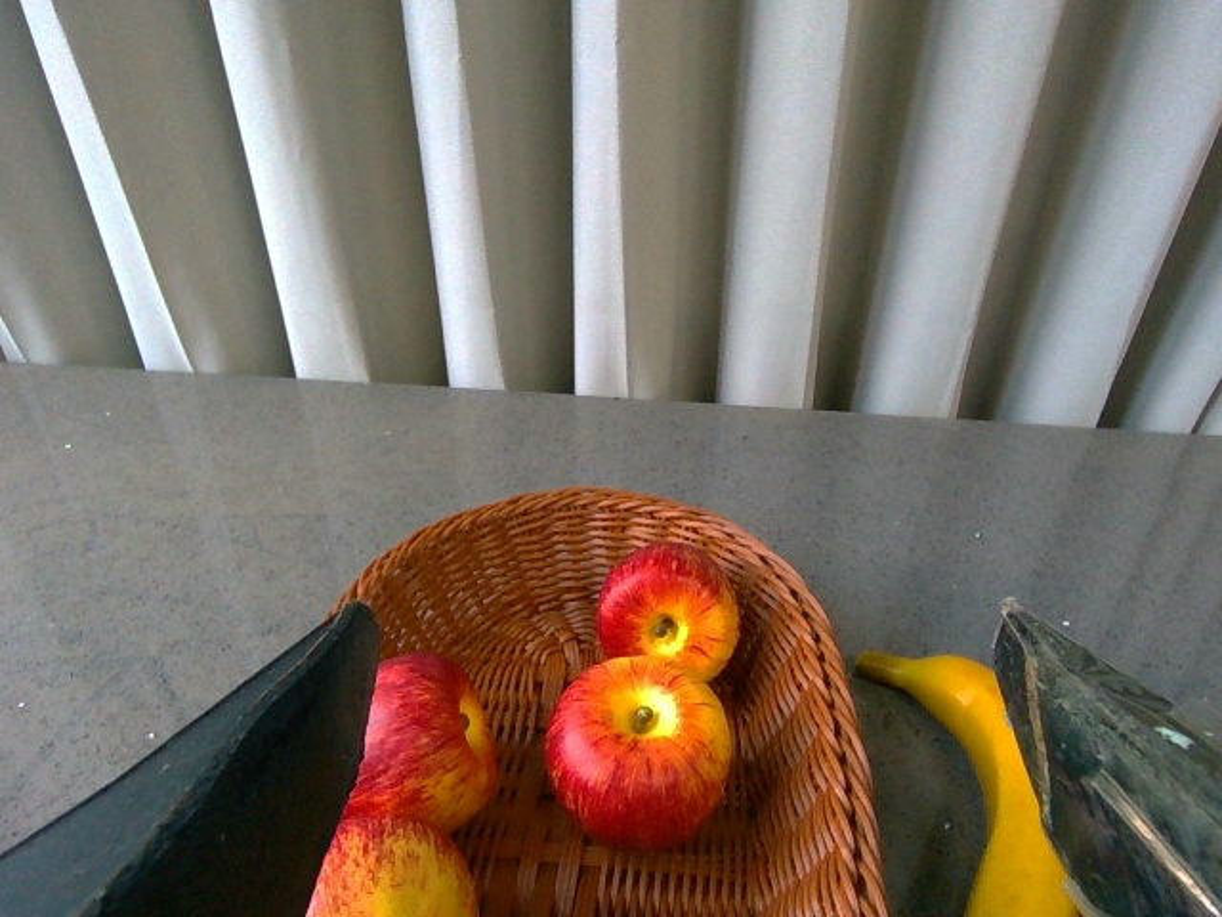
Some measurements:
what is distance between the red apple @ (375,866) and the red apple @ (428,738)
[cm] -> 5.1
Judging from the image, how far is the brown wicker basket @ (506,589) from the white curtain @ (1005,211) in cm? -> 46.6
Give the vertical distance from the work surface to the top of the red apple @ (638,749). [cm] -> 7.5
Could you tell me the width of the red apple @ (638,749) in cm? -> 7.3
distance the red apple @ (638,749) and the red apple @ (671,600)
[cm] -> 7.3
